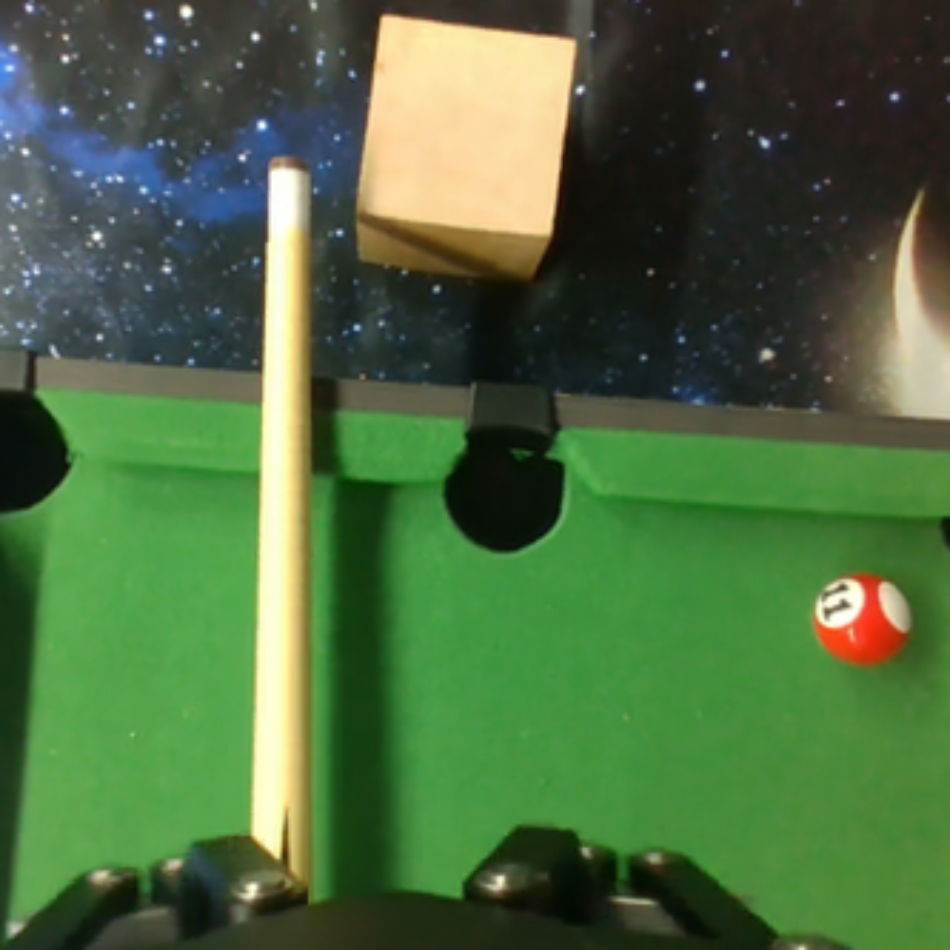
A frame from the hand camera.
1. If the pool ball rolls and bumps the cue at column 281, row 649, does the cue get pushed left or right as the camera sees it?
left
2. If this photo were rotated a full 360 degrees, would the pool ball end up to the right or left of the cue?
right
